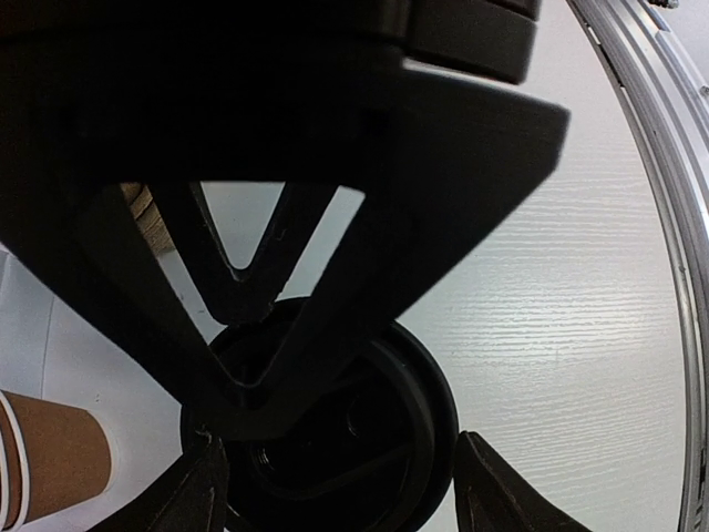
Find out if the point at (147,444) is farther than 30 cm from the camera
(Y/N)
N.
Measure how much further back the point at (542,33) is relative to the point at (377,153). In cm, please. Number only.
23.0
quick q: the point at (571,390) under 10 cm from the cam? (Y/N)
N.
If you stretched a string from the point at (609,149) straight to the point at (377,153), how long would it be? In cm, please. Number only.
27.7
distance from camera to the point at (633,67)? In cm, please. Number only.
23.5
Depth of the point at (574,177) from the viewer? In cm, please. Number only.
21.9
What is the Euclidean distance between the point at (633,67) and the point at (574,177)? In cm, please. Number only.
15.3
